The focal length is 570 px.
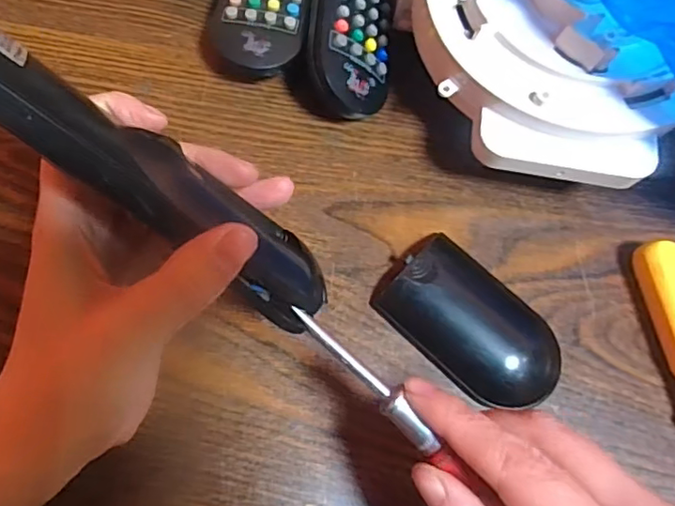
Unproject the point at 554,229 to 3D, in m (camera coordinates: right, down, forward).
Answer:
(0.102, -0.013, 0.297)

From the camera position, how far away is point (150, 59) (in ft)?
0.97

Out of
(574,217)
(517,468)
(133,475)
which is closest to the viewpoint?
(517,468)

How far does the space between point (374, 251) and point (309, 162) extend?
0.06 metres

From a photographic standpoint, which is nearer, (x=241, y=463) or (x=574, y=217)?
(x=241, y=463)

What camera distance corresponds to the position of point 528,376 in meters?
0.27

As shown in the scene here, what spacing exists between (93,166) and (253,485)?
15.8 centimetres

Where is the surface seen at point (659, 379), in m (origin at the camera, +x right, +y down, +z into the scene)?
(0.138, 0.054, 0.282)

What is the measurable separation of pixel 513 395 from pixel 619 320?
0.211 ft

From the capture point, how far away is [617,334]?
287mm

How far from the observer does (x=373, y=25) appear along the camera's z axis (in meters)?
0.29

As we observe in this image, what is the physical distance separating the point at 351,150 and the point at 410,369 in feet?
0.36

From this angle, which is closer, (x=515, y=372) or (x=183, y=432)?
(x=183, y=432)

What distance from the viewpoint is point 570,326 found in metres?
0.28

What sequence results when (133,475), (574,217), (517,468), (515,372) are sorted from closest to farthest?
(517,468) → (133,475) → (515,372) → (574,217)

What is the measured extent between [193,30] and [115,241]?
0.532ft

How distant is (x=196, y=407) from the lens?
0.816 ft

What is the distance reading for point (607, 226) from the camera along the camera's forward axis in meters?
0.30

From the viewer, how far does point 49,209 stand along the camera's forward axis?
178 mm

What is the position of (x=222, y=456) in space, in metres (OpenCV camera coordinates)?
(-0.051, 0.086, 0.245)

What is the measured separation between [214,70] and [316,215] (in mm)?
99

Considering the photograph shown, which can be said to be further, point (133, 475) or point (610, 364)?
point (610, 364)

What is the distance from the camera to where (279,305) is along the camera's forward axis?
20.3cm
